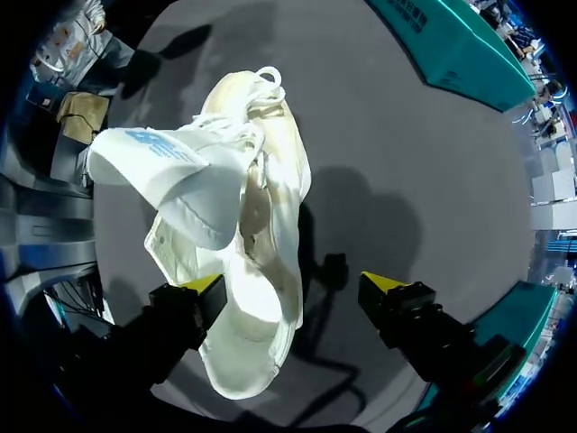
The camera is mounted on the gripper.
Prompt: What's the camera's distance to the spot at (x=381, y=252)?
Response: 19.1 cm

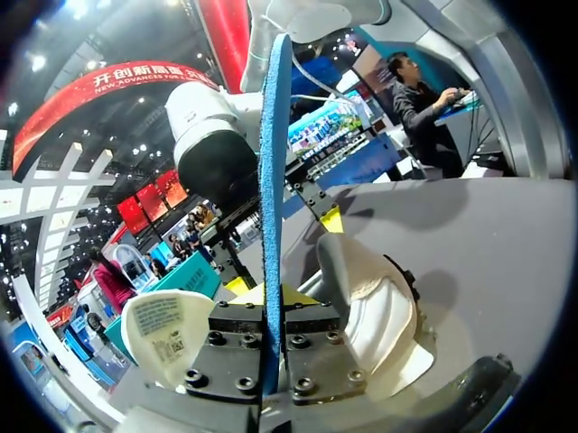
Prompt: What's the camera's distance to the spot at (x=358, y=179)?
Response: 237.8 cm

